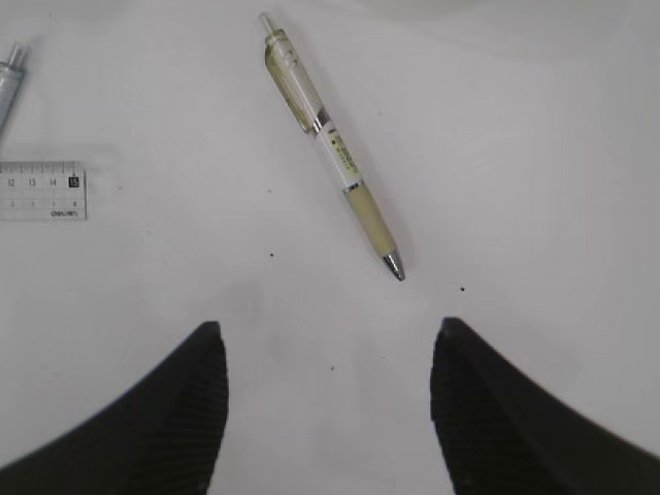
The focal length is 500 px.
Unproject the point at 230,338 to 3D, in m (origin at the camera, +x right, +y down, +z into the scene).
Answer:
(-0.054, 0.058, 0.268)

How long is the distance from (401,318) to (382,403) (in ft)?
0.16

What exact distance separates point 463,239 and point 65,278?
0.21 metres

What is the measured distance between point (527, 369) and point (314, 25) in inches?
8.30

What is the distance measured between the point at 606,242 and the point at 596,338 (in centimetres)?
5.1

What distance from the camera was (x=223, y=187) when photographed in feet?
0.86

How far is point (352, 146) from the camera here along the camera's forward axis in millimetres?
260

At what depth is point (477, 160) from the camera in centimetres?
26.2

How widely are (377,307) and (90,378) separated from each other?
15.6 centimetres

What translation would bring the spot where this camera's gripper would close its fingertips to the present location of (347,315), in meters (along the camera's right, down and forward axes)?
(0.009, 0.020, 0.146)

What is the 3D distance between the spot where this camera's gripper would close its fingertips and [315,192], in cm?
14.8

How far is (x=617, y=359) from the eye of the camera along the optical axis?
0.27 meters

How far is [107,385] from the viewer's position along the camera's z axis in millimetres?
269

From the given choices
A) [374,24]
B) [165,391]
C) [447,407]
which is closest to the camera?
[165,391]

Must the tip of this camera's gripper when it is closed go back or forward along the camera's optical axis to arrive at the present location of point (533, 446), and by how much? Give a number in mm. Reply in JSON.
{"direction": "back", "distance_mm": 51}

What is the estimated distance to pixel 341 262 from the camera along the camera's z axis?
26.5cm

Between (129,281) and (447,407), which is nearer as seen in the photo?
(447,407)

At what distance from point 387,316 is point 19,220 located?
19.4 centimetres

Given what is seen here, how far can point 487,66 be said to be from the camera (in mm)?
258

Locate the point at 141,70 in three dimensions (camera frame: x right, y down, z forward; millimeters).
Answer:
(-96, -79, 256)

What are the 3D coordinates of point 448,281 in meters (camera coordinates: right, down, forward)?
(0.061, 0.028, 0.267)

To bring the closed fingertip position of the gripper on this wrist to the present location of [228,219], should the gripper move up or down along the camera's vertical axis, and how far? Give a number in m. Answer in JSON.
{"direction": "up", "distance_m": 0.030}

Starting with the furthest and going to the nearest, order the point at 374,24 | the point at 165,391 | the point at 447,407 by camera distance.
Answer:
the point at 374,24, the point at 447,407, the point at 165,391

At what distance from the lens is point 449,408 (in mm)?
106

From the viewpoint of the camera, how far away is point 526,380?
0.09m

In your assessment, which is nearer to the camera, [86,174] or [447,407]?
[447,407]

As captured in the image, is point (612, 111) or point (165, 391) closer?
point (165, 391)
